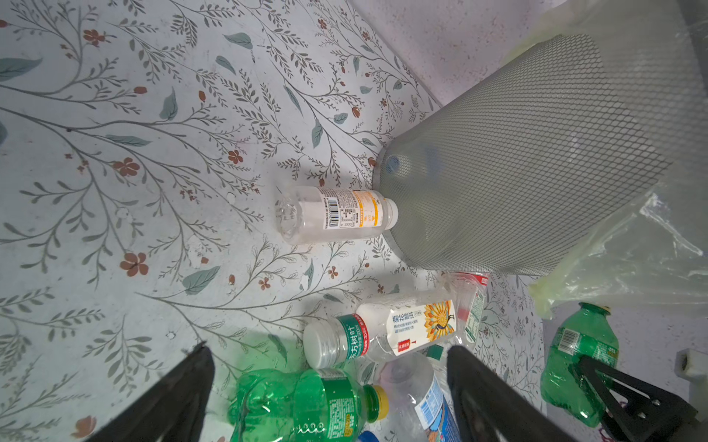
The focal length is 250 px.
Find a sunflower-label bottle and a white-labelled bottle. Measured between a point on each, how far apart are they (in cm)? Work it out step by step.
Sunflower-label bottle: pixel (394, 326), depth ≈ 26.9 cm
White-labelled bottle: pixel (318, 214), depth ≈ 24.0 cm
Offset in the image plane ≈ 14.0 cm
Depth offset = 26.9 - 24.0 = 2.9 cm
Straight-line distance = √(offset in the image plane² + depth offset²) = √(14.0² + 2.9²) = 14.3 cm
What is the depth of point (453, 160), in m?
0.276
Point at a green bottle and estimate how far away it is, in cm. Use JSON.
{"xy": [583, 335], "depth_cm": 33.1}
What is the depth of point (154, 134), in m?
0.222
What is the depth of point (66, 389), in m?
0.168
